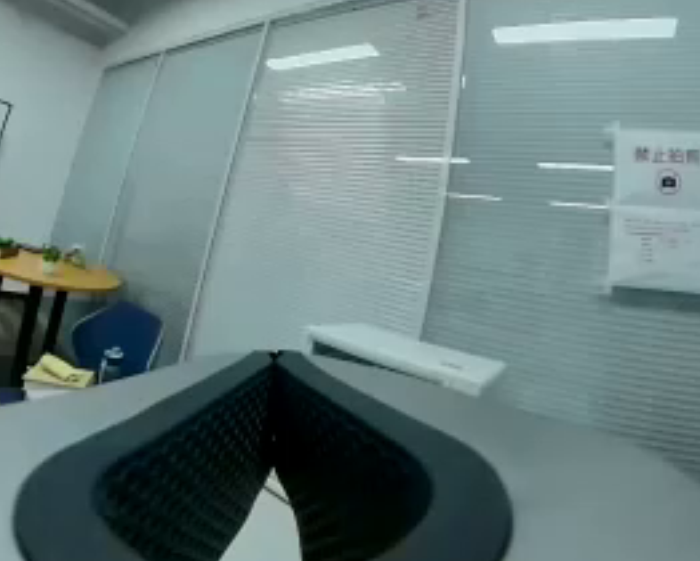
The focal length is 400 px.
**Question:** In terms of distance to the camera, which is greater: the surface at [613, 140] or the surface at [391, 65]?
**Answer:** the surface at [391, 65]

**Question:** What's the range from the camera to the surface at [46, 343] in metres?
**Answer:** 2.10 meters

**Question:** The surface at [525, 308] is it farther from camera than the surface at [52, 30]?
**Answer:** nope

**Question:** 3 meters: is the surface at [490, 343] farther than that from the camera?
**Answer:** nope

